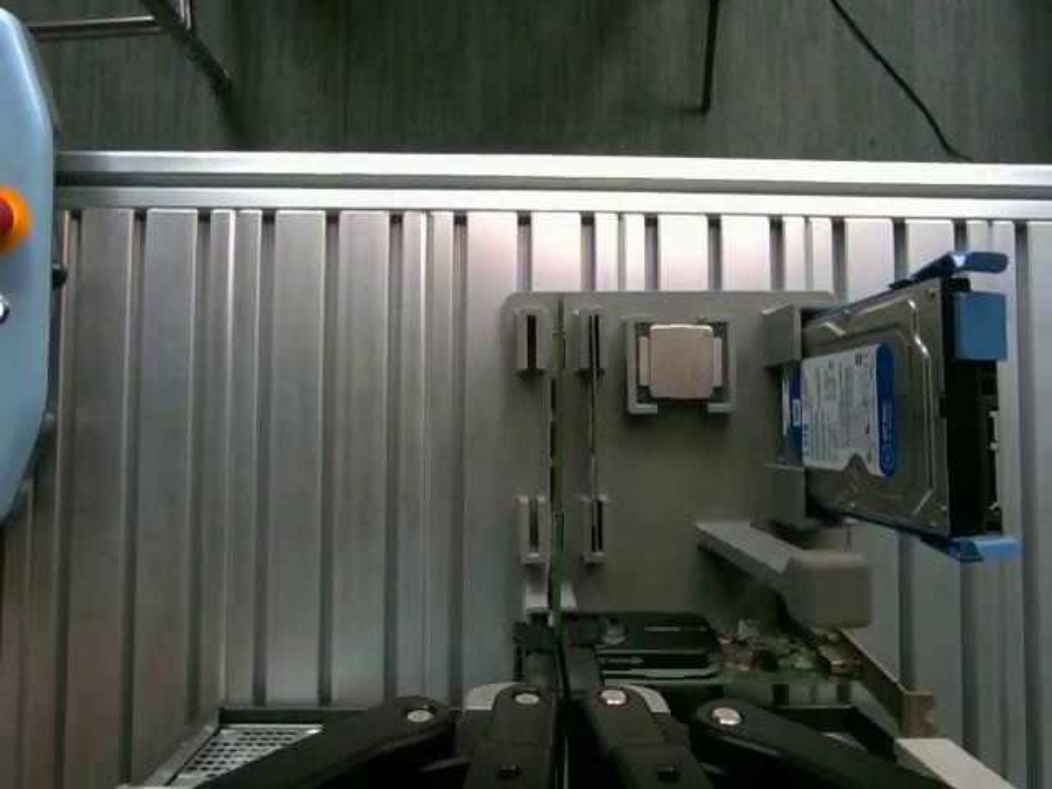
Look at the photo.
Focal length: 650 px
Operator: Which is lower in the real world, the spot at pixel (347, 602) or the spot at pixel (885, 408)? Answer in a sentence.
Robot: The spot at pixel (347, 602) is lower.
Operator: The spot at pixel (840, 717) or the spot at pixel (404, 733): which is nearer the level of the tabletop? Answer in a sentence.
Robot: It's the spot at pixel (840, 717).
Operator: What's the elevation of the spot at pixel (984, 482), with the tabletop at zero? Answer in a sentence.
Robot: Its height is 157 mm.
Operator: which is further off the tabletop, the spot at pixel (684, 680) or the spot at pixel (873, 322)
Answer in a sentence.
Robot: It's the spot at pixel (873, 322).
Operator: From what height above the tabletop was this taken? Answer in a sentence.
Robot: The camera is at 399 mm.
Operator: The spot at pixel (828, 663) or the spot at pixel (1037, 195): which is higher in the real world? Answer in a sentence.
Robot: The spot at pixel (828, 663) is higher.
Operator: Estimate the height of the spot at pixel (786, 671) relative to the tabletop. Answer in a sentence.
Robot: Its height is 77 mm.
